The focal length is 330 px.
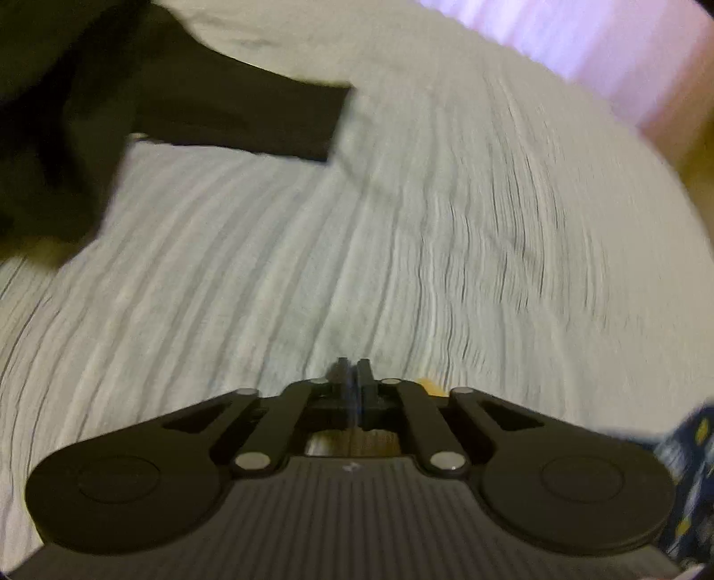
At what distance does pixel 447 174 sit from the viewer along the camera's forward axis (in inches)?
11.26

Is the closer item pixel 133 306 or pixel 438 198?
pixel 133 306

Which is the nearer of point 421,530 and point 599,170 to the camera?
point 421,530

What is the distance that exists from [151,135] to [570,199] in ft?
1.472

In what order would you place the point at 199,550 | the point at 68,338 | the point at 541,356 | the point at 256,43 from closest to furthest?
the point at 199,550
the point at 68,338
the point at 541,356
the point at 256,43

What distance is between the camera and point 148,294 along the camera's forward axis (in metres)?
0.149

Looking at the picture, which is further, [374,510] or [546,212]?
[546,212]

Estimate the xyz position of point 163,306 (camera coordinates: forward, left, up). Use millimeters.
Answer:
(148, 91, -11)

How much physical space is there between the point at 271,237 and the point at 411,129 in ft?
0.671

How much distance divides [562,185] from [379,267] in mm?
311

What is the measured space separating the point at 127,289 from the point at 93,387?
5.4 cm

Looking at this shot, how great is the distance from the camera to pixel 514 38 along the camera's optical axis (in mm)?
1125

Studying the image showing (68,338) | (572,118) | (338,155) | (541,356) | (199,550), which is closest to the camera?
(199,550)

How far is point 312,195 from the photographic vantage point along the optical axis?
0.222 m

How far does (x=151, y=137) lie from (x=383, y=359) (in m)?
0.241

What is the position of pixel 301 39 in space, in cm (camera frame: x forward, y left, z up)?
(35.9, 6.1, 32.8)

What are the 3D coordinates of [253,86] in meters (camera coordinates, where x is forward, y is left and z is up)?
(0.276, 0.091, 0.192)

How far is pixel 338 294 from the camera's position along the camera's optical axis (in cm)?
17.9

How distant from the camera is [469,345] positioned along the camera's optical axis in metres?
0.194

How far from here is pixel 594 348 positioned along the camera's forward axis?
23.2 cm

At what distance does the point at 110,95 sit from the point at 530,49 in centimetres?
175.6

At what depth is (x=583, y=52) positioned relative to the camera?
1.026m

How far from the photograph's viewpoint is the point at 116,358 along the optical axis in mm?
128
